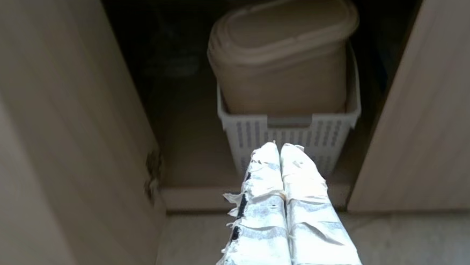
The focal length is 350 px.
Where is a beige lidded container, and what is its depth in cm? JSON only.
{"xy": [282, 55], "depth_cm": 54.2}
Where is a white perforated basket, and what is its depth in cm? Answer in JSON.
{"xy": [289, 133], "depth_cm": 65.4}
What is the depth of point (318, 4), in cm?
56.1
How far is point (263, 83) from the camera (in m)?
0.58
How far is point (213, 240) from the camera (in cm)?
78.4
